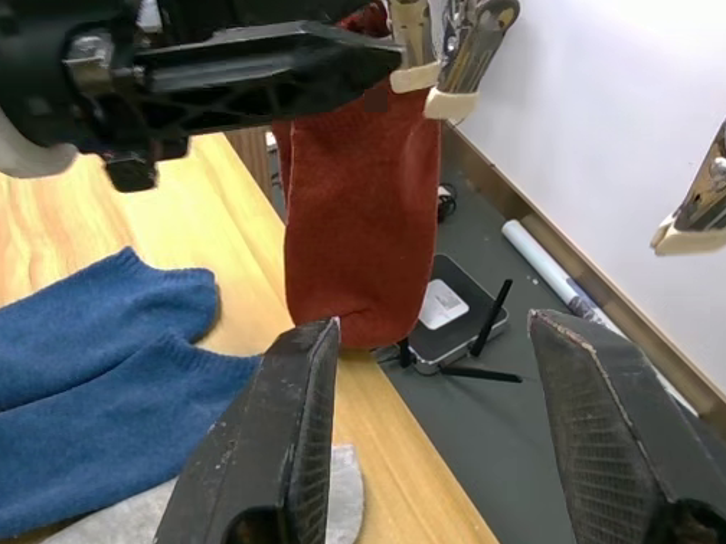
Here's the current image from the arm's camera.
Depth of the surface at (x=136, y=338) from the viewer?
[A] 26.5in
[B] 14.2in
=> B
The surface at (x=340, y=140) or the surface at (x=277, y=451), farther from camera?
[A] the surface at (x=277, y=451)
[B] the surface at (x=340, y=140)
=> B
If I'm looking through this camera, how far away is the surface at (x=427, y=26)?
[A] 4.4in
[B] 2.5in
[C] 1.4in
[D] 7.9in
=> D
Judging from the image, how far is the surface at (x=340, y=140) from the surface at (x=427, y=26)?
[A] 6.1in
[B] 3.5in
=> B
